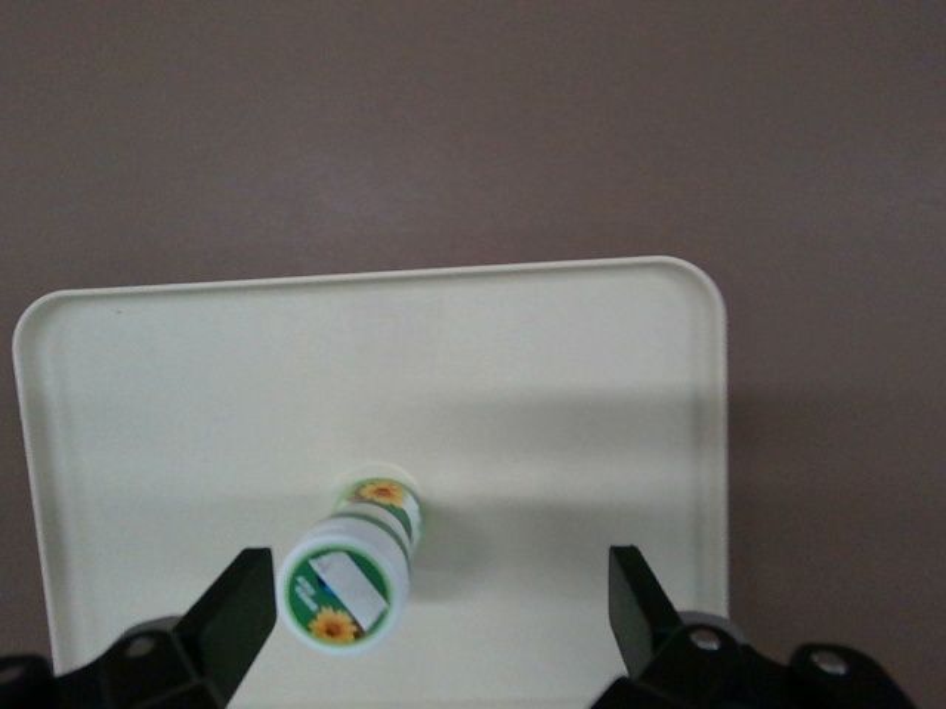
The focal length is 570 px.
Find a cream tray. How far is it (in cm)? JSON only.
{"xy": [562, 384], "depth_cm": 30.8}
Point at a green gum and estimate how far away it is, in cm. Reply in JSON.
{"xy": [352, 584], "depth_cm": 23.6}
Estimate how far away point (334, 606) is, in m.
0.23
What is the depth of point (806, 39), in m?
0.29
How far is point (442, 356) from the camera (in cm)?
30.9
